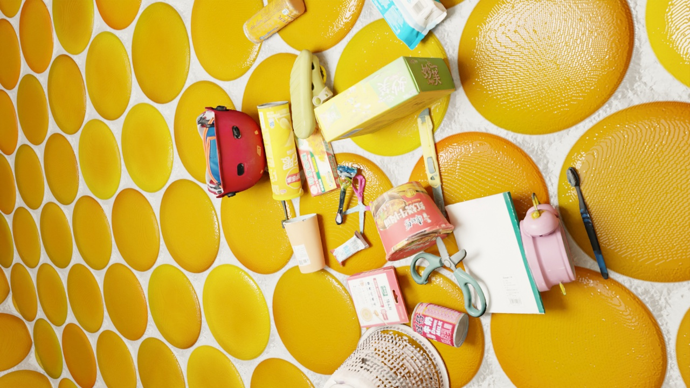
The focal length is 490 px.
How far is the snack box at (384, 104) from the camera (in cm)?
89.8
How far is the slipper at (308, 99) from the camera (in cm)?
105.1
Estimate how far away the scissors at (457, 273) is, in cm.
93.5
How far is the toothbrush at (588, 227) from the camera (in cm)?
79.3
